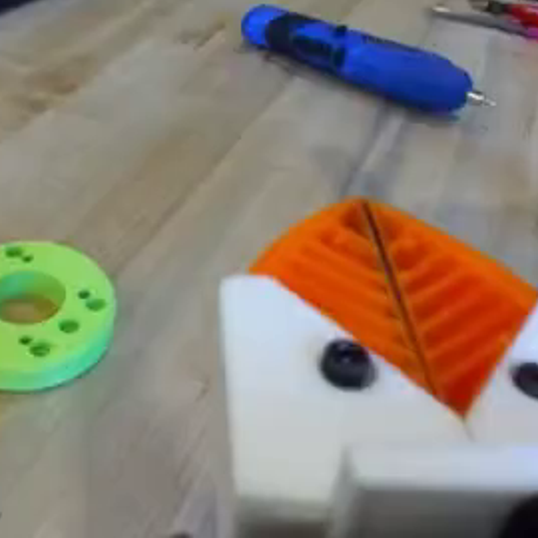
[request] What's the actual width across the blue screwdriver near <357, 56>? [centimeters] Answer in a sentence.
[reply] Side to side, the width of the blue screwdriver near <357, 56> is about 4.5 centimeters.
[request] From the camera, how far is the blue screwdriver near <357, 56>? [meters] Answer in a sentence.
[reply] The blue screwdriver near <357, 56> appears at a camera distance of 0.605 meters.
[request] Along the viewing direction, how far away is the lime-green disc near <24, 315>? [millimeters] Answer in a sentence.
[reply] The lime-green disc near <24, 315> sits 368 millimeters from the camera.
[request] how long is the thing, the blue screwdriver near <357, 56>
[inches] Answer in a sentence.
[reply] The object referred to as the blue screwdriver near <357, 56> is roughly 8.2 inches long.
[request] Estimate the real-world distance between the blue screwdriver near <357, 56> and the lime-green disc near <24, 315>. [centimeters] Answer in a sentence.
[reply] distance from the blue screwdriver near <357, 56> to the lime-green disc near <24, 315> is roughly 37.0 centimeters
